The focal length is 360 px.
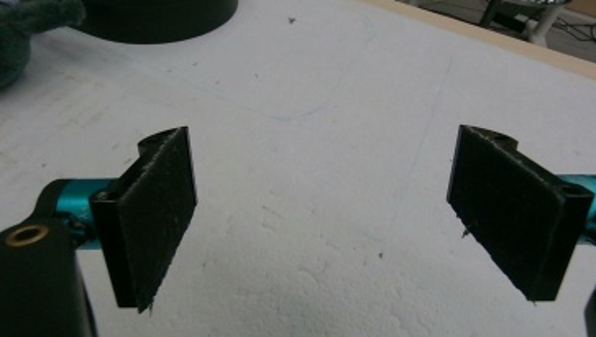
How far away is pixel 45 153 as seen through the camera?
197mm

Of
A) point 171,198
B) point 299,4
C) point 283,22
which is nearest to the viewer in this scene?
point 171,198

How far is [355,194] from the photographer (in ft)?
0.65

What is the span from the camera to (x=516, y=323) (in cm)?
15.9

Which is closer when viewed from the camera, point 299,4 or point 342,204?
point 342,204

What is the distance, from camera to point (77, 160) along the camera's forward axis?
0.20 m

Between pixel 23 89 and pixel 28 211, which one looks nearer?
pixel 28 211

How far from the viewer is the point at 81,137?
207 millimetres

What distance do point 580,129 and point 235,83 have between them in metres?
0.25

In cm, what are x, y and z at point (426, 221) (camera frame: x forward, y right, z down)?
(19.0, 6.8, 2.8)

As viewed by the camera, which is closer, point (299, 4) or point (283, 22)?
point (283, 22)

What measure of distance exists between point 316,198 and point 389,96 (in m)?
0.11

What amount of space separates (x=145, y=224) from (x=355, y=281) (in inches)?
4.38

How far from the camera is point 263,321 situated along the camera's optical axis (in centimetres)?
15.0

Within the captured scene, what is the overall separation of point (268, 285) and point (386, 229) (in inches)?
2.65

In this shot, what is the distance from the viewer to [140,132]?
0.21m

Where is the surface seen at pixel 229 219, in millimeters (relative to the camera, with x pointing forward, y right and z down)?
(180, -35, 26)

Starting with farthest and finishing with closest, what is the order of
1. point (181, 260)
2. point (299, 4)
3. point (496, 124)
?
point (299, 4)
point (496, 124)
point (181, 260)

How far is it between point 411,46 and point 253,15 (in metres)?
0.14

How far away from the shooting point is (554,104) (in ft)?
0.89

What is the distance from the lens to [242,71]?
0.863ft

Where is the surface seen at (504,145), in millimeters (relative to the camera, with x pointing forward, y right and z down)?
(94, 54, -6)
